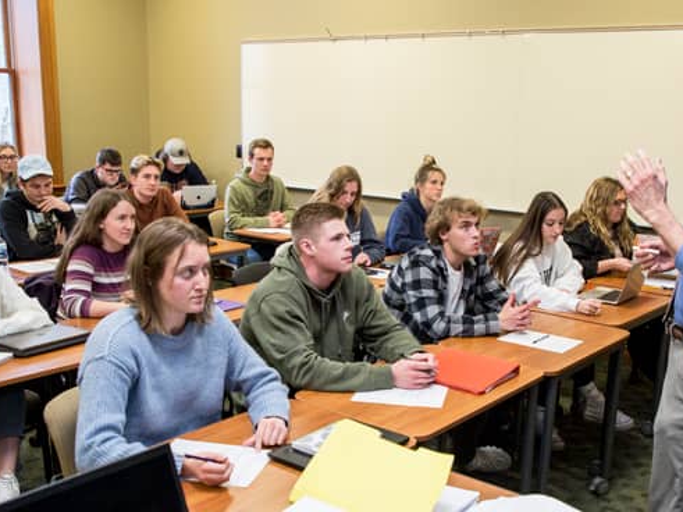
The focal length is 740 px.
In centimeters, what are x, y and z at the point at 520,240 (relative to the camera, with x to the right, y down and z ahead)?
(87, -8, 353)

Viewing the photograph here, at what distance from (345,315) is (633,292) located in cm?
171

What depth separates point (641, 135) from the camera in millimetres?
4517

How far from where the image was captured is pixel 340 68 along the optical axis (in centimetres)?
594

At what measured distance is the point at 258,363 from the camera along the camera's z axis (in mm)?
2045

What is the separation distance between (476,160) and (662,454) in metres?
3.47

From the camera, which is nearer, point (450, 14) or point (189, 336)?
point (189, 336)

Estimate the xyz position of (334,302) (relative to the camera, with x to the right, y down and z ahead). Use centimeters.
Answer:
(-2, 15, 245)

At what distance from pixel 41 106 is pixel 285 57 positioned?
7.58 ft

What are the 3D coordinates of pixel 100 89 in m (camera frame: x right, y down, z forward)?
(-2.27, -1.58, 7.16)

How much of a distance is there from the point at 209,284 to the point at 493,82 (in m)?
3.69

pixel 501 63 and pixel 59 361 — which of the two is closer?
pixel 59 361

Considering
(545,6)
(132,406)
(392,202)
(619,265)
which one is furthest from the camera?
(392,202)

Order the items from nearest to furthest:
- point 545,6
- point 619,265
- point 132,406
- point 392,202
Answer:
point 132,406, point 619,265, point 545,6, point 392,202

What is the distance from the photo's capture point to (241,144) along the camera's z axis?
6.80m

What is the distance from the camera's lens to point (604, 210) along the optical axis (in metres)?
4.12

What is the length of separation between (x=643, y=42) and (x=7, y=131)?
5549 mm

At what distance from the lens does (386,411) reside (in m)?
2.04

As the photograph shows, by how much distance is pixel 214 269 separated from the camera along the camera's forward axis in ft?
21.3

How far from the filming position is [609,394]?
3.04 meters

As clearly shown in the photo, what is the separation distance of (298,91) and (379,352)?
13.5ft

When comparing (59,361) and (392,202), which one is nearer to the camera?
(59,361)

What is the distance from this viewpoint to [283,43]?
631 centimetres
